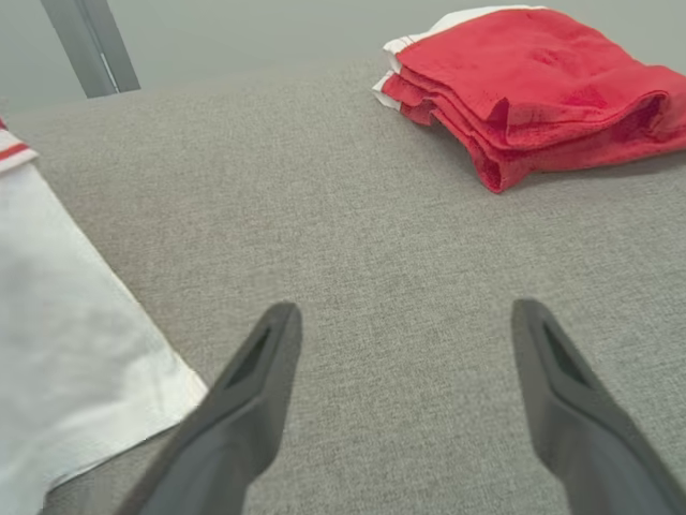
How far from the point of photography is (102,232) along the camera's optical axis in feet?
0.925

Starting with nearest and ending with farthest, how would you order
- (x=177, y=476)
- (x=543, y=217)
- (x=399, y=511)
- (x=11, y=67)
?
(x=177, y=476), (x=399, y=511), (x=543, y=217), (x=11, y=67)

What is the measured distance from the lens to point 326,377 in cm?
20.5

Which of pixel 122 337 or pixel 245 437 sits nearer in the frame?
pixel 245 437

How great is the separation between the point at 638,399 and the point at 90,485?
19.9 cm

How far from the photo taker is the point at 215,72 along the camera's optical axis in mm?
727

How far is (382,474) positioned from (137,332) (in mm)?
108

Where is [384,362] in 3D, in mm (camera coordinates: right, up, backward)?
(16, -42, -207)

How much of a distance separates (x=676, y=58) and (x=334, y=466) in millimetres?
980

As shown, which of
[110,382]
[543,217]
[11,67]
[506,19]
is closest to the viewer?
[110,382]

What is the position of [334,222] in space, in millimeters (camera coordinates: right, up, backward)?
(-4, 17, -269)

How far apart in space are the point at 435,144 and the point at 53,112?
0.292 metres

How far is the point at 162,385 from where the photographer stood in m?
0.206

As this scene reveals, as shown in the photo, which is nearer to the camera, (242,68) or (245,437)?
(245,437)

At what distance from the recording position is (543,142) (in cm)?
25.7

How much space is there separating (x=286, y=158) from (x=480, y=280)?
0.144 metres

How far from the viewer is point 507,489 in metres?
0.170

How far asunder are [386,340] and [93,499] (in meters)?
0.118

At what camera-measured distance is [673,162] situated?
0.292 meters

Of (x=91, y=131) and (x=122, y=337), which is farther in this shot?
(x=91, y=131)

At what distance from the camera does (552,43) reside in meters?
0.339

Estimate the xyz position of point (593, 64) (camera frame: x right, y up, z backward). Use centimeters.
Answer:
(16.1, 12.4, -33.2)

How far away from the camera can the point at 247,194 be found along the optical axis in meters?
0.293
